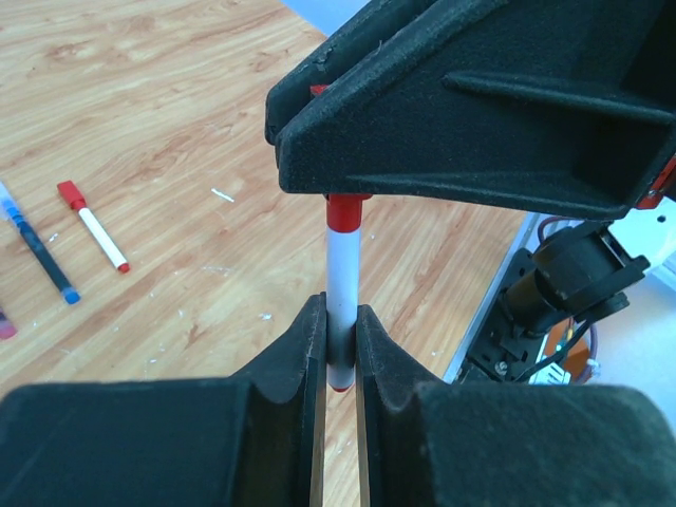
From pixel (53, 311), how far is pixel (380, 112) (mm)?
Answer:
348
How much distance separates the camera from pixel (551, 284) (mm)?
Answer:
390
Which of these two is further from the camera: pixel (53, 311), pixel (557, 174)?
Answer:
pixel (53, 311)
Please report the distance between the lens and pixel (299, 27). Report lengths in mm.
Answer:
664
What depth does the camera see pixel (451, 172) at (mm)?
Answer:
90
